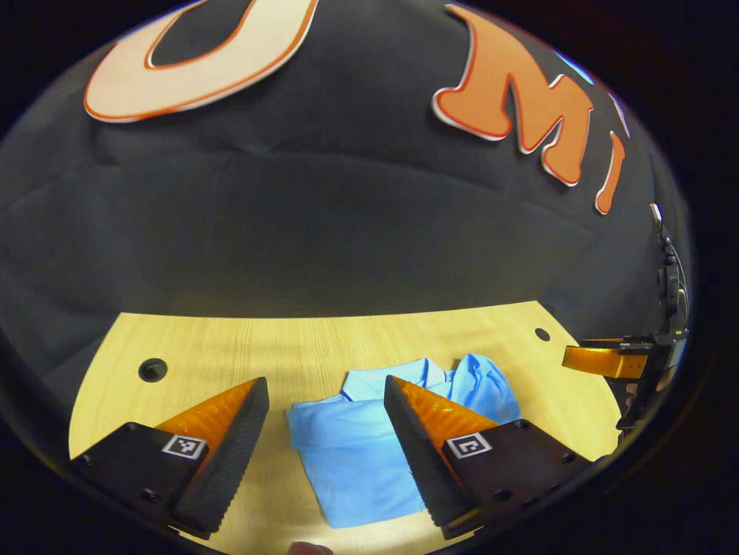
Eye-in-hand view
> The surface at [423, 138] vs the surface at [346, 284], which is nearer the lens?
Going with the surface at [423, 138].
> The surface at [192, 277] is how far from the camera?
Looks like 11.0 in.
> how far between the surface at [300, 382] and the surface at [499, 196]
Roughly 16.7 in in a straight line.
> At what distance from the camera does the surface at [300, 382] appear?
Depth: 12.4 in.
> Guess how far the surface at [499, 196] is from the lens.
The camera is 12.3 in from the surface at [499, 196].
